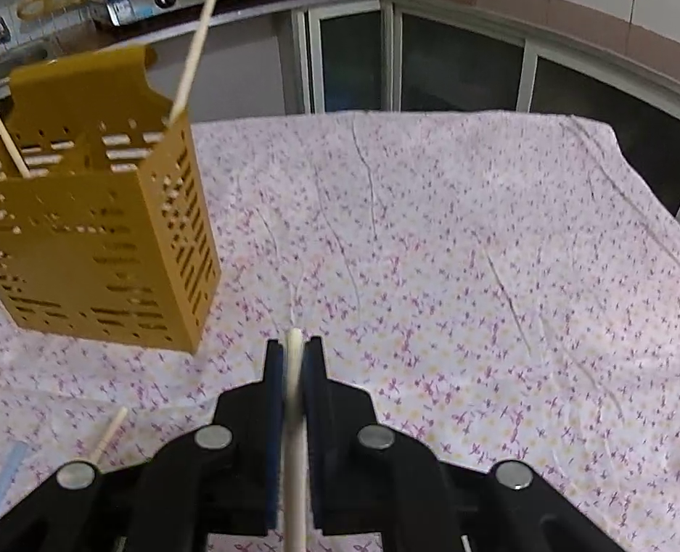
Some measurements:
Can you see whether the point at [242, 268] or the point at [147, 216] is farther from the camera?

The point at [242, 268].

Can you see whether the point at [310, 162] or the point at [527, 450] is farther from the camera?

The point at [310, 162].

Can you see whether the point at [489, 398] or the point at [362, 134] is farther from the camera?

The point at [362, 134].

Using depth, how far is the point at [242, 268] from the point at [257, 150]? No need to be exact.

Approximately 171 millimeters.

